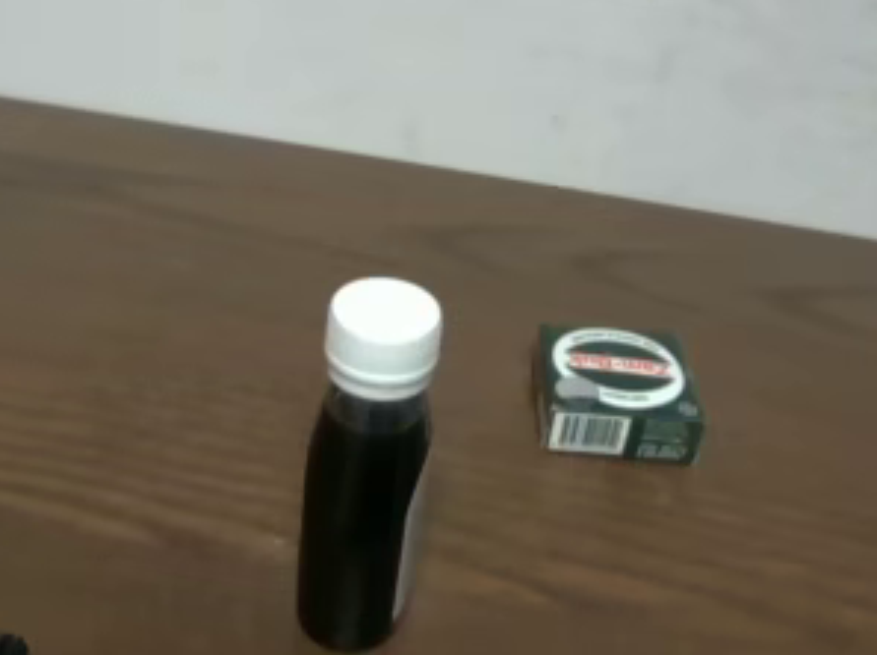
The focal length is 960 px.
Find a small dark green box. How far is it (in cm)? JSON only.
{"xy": [618, 399], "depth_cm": 38.1}
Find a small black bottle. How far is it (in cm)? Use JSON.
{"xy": [367, 455], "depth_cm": 25.8}
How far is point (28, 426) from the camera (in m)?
0.357
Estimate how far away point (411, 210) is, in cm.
55.5
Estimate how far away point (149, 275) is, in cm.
45.7
